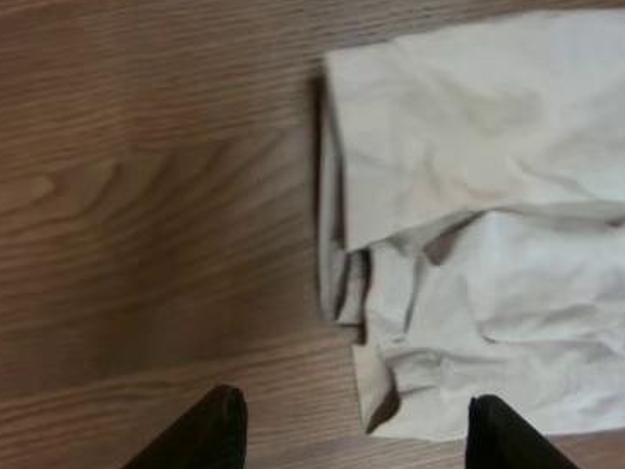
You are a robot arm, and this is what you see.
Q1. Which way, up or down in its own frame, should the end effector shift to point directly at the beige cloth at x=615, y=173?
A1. down

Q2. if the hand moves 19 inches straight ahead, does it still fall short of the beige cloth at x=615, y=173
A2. no

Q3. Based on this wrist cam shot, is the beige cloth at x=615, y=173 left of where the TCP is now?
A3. no

